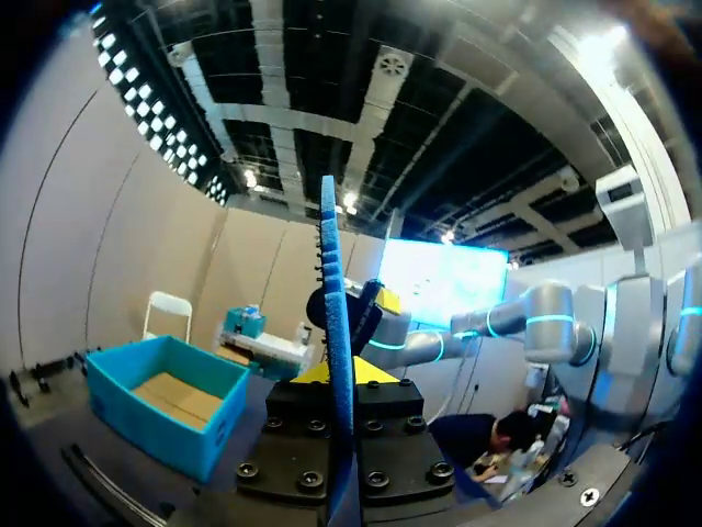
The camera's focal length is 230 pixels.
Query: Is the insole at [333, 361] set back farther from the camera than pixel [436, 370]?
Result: No.
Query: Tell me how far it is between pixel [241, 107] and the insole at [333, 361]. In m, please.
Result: Approximately 5.516 m.
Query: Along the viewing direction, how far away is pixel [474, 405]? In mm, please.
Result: 1941 mm, roughly.
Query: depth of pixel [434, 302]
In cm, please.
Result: I'd say 168.0 cm.
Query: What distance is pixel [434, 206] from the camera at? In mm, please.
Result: Close to 5583 mm.
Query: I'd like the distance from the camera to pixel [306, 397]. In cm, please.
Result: I'd say 7.8 cm.
